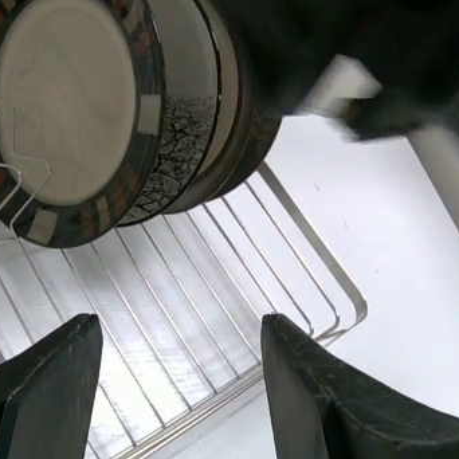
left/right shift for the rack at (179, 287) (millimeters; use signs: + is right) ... -13
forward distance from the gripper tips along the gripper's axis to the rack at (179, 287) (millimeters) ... 224
